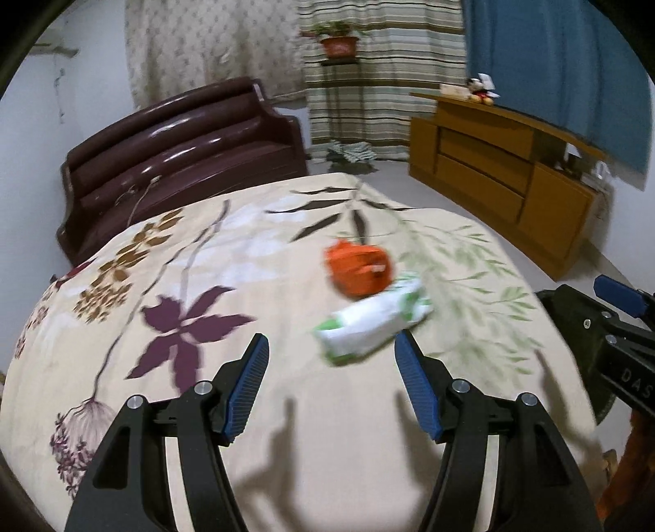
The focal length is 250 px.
Check whether the distance from the camera to the spot at pixel (242, 113) is below 4 m.
(A) Yes
(B) No
=> (A)
I want to know how far the white-and-green packet at (375, 323) is from the camera.
(A) 0.155 m
(B) 0.293 m
(C) 0.554 m
(D) 0.082 m
=> (A)
please estimate depth for the crumpled orange wrapper at (358, 268)
(A) 0.089 m
(B) 0.185 m
(C) 0.043 m
(D) 0.021 m
=> (B)
Work out whether the dark brown sofa at (180, 152) or the spot at pixel (237, 365) is the more distant one.
(A) the spot at pixel (237, 365)
(B) the dark brown sofa at (180, 152)
=> (B)
what is distance between the spot at pixel (247, 149) and the spot at pixel (435, 168)
(A) 1.374 m
(B) 2.683 m
=> (A)
Estimate the true distance between the white-and-green packet at (375, 323) and the table at (205, 295).
(A) 0.230 m
(B) 0.112 m
(C) 0.160 m
(D) 0.078 m
=> (C)
What depth does the camera see the table at (205, 295) at?
(A) 0.217 m
(B) 0.310 m
=> (A)
